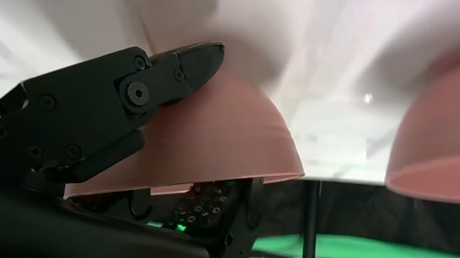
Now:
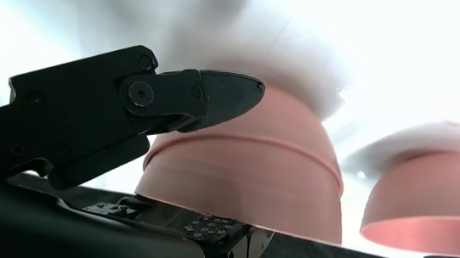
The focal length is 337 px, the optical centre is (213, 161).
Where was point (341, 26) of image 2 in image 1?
out of view
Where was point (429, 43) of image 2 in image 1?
out of view
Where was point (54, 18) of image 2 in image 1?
[274, 20]
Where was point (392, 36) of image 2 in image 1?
out of view
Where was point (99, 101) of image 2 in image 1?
on the gripper
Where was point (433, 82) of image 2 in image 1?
out of view
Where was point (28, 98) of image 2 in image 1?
on the gripper
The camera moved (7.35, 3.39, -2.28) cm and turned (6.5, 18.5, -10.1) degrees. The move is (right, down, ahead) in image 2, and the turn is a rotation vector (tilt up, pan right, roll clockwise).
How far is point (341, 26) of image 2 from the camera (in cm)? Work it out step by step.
Same point in image 1: out of view, so can't triangulate
Depth ≈ 16.1 cm
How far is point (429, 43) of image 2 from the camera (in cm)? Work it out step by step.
Same point in image 1: out of view, so can't triangulate
Depth ≈ 16.2 cm
